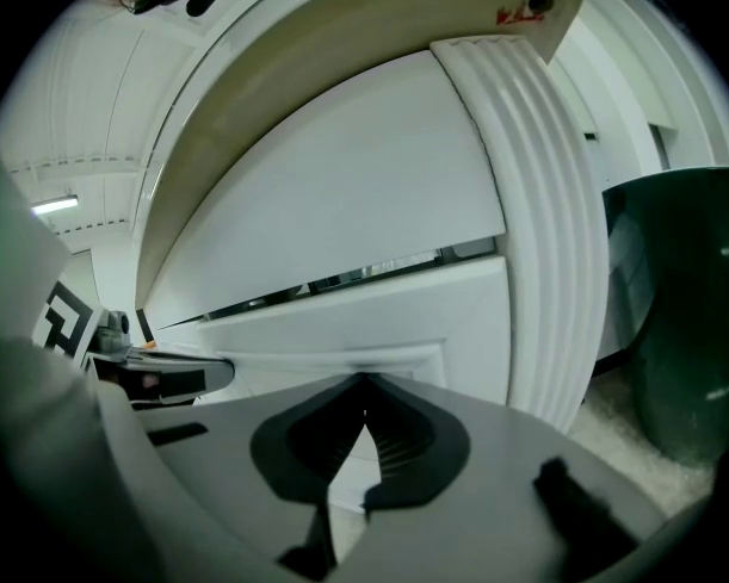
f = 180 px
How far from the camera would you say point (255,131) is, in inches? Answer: 2.7
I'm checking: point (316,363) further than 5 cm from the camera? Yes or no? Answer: yes
